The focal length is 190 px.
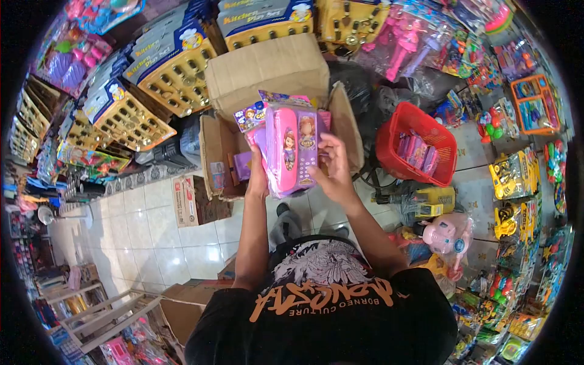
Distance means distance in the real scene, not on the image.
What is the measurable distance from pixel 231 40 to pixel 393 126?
2.266 feet

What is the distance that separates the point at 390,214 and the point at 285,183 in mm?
1383

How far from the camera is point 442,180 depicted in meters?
0.75

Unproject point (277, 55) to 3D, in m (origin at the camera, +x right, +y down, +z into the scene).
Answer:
(-0.048, -0.406, 0.493)

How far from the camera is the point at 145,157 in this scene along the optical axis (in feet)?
3.63

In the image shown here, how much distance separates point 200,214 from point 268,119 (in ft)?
2.68

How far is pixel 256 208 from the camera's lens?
1.365 feet

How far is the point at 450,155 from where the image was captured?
2.290 ft

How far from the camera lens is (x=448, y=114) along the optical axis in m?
0.91

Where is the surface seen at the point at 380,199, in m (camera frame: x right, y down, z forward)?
(0.684, 0.124, 1.343)

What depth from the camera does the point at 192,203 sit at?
910 mm

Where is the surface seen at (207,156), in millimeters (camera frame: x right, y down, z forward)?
(-262, -83, 534)

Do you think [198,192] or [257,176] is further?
[198,192]

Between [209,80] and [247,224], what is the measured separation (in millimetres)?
468

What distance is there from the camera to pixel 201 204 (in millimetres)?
959

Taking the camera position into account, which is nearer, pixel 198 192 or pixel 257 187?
pixel 257 187

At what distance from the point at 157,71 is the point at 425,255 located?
5.819 ft

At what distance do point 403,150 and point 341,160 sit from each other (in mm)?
639

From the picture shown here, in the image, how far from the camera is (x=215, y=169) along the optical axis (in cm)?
54.8

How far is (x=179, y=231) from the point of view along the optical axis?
1.43 m
